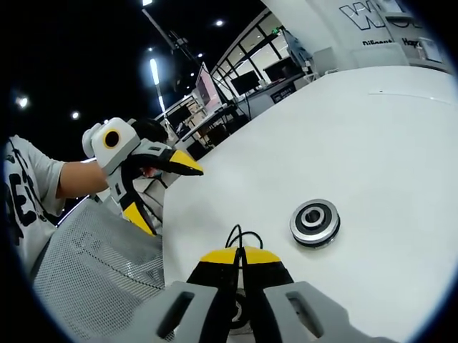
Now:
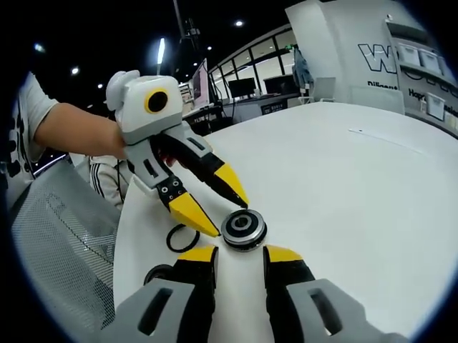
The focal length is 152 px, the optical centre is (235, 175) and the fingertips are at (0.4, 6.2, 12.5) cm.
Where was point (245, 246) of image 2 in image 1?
[319, 241]
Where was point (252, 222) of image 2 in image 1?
[325, 215]
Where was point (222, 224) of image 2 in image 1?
[291, 220]
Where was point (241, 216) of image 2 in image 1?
[312, 210]
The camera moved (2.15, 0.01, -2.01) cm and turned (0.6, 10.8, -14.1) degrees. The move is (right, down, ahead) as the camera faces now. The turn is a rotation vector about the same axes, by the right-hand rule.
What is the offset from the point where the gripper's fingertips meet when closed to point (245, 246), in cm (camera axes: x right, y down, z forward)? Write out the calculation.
Match in image 1: (319, 241)
Lens distortion: too large to triangulate
Depth by eye ≈ 12.2 cm
Right of the camera ≈ 0.9 cm
Down from the camera ≈ 6.1 cm
From the fingertips = (right, down, depth) - fingertips = (0.9, 6.1, 12.2) - (0.4, 6.2, 12.5) = (0.5, -0.1, -0.3) cm
Between the fingers? yes
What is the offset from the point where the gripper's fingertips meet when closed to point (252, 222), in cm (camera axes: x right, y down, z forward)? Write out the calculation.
Match in image 1: (325, 215)
Lens distortion: too large to triangulate
Depth by eye ≈ 13.3 cm
Right of the camera ≈ 1.6 cm
Down from the camera ≈ 4.3 cm
From the fingertips = (right, down, depth) - fingertips = (1.6, 4.3, 13.3) - (0.4, 6.2, 12.5) = (1.2, -1.9, 0.8) cm
Between the fingers? no
